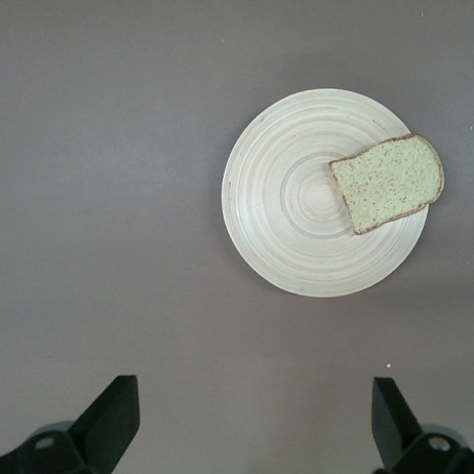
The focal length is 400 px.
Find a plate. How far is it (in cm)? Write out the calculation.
Location: (286, 204)
Edge pixels: (295, 93), (345, 294)
Apparent size = √((345 - 295)² + (294 - 93)²) = 207 px
Physical size ≈ 30.4 cm
Depth = focal length × physical size / apparent size = 400 × 30.4 / 207 = 58.7 cm
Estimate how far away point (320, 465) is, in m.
0.69
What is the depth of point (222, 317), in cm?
65.8
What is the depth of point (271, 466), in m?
0.69
